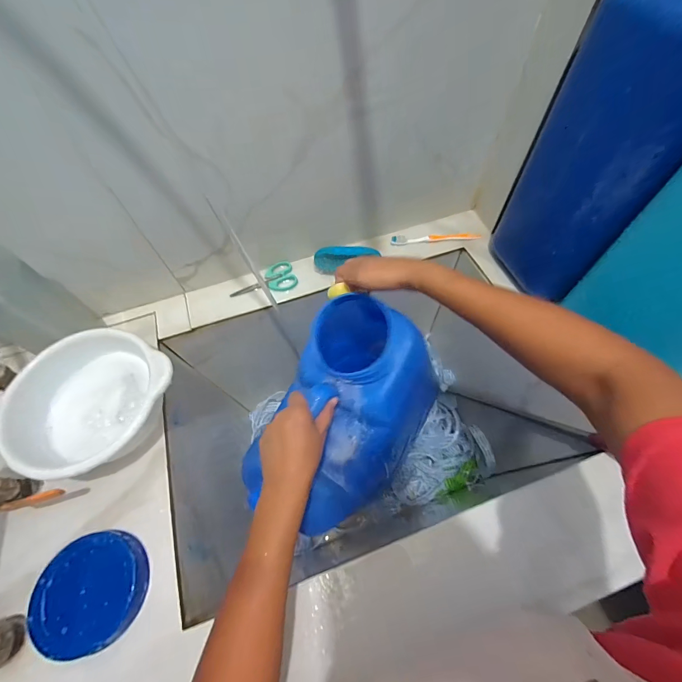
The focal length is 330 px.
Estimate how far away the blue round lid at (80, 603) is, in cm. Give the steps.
Edge pixels: (87, 534), (87, 657)
Real size across the line of sight ~ 14.4 cm
Apparent size = 657 - 534 = 123 px
Depth = focal length * real size / apparent size = 330 * 14.4 / 123 = 38.6 cm
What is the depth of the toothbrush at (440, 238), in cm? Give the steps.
Edge pixels: (390, 241), (480, 237)
Real size across the line of sight ~ 17.4 cm
Apparent size = sqrt((480 - 390)**2 + (241 - 237)**2) = 90 px
Depth = focal length * real size / apparent size = 330 * 17.4 / 90 = 63.8 cm
